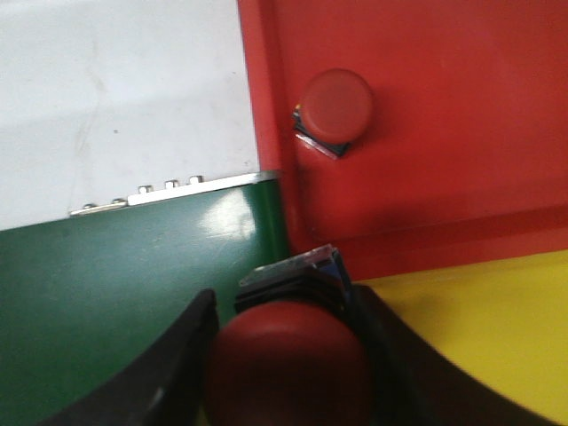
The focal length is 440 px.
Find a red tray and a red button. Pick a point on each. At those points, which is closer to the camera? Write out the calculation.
Red tray: pixel (454, 179), depth ≈ 29.0 cm
Red button: pixel (335, 102), depth ≈ 21.8 cm
Comparison: 21.8 < 29.0
Closer to the camera: red button
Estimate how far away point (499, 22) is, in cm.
29.2
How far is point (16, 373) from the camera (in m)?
0.23
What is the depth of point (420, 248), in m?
0.26
